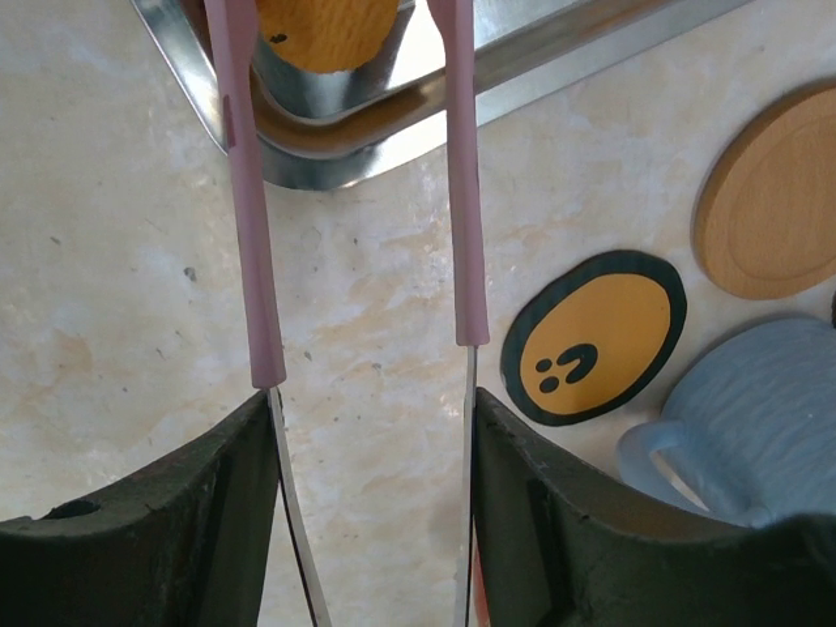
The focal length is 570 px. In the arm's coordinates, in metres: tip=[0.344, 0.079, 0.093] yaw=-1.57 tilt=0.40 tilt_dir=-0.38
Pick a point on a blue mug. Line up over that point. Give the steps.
Blue mug: at (794, 431)
Spot straight below the gripper: (346, 277)
Offset right in the image: about 0.172 m
Offset up in the image: about -0.055 m
Image right, in the arm's axes = (cos(yaw), sin(yaw)) = (cos(-1.57), sin(-1.57)) = (0.001, -1.000)
Image up, in the arm's axes = (-sin(yaw), cos(yaw)) = (1.000, 0.001)
Move = offset right * image right + offset up * image up = 0.172 * (0.001, -1.000) + (-0.055) * (1.000, 0.001) = (-0.055, -0.172) m
Target = tip + move = (0.344, 0.079) + (-0.055, -0.172) = (0.289, -0.093) m
Distance to move = sqrt((-0.055)^2 + (-0.172)^2) = 0.181 m
Lined up to begin with (within 0.02 m)? 0.181 >= 0.02, so no
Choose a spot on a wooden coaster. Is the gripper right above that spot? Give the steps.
Wooden coaster: at (810, 179)
Spot straight below the gripper: (346, 277)
Offset right in the image: about 0.183 m
Offset up in the image: about 0.034 m
Image right, in the arm's axes = (cos(yaw), sin(yaw)) = (cos(-1.57), sin(-1.57)) = (0.001, -1.000)
Image up, in the arm's axes = (-sin(yaw), cos(yaw)) = (1.000, 0.001)
Move = offset right * image right + offset up * image up = 0.183 * (0.001, -1.000) + 0.034 * (1.000, 0.001) = (0.034, -0.183) m
Target = tip + move = (0.344, 0.079) + (0.034, -0.183) = (0.378, -0.104) m
Distance to move = sqrt(0.034^2 + (-0.183)^2) = 0.186 m
Lined up (within 0.02 m)? 0.186 >= 0.02, so no
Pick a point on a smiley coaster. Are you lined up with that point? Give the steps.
Smiley coaster: at (594, 332)
Spot straight below the gripper: (346, 277)
Offset right in the image: about 0.108 m
Offset up in the image: about -0.033 m
Image right, in the arm's axes = (cos(yaw), sin(yaw)) = (cos(-1.57), sin(-1.57)) = (0.001, -1.000)
Image up, in the arm's axes = (-sin(yaw), cos(yaw)) = (1.000, 0.001)
Move = offset right * image right + offset up * image up = 0.108 * (0.001, -1.000) + (-0.033) * (1.000, 0.001) = (-0.033, -0.108) m
Target = tip + move = (0.344, 0.079) + (-0.033, -0.108) = (0.311, -0.029) m
Distance to move = sqrt((-0.033)^2 + (-0.108)^2) = 0.113 m
Lined up (within 0.02 m)? 0.113 >= 0.02, so no
